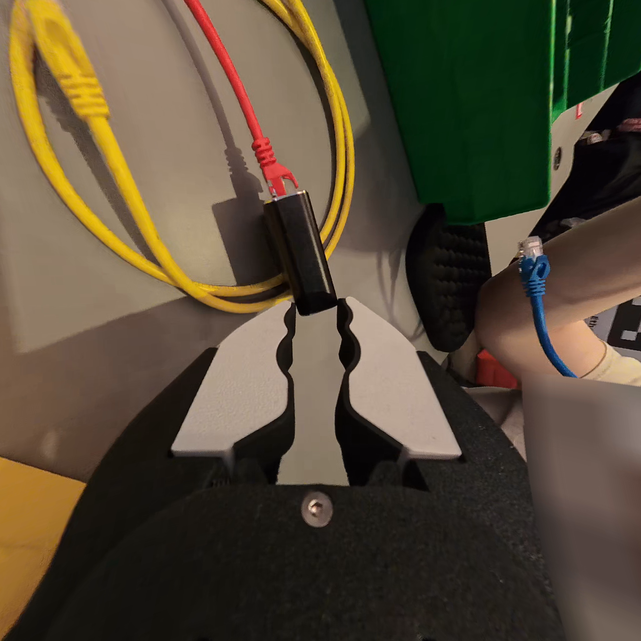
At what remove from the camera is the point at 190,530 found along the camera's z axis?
0.152 feet

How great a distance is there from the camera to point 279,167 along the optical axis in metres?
0.127

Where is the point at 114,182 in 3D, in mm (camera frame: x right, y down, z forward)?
(-93, -63, 122)

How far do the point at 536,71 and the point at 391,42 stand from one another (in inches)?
3.72

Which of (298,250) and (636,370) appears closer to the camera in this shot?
(298,250)

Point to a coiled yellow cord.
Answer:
[114, 215]

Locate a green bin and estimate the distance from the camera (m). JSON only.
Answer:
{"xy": [468, 104], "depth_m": 0.170}

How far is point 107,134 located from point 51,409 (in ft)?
0.404

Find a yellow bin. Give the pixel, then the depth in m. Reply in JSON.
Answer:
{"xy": [31, 513], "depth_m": 0.100}

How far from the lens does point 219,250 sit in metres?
0.156

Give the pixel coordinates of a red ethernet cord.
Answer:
[239, 86]

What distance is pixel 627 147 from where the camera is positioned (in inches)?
33.65

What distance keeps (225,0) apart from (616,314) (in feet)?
2.702

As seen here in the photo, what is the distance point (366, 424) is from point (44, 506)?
0.445ft

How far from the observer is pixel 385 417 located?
71 mm

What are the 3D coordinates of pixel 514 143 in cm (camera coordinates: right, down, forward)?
(12.0, -10.9, 16.6)

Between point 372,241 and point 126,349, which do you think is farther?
point 372,241

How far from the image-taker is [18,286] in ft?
0.364

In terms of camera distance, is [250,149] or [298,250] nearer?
[298,250]

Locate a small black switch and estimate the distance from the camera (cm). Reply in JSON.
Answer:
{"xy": [300, 253], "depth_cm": 13.3}

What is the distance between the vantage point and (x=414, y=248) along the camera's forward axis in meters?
0.255

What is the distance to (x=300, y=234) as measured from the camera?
131 millimetres
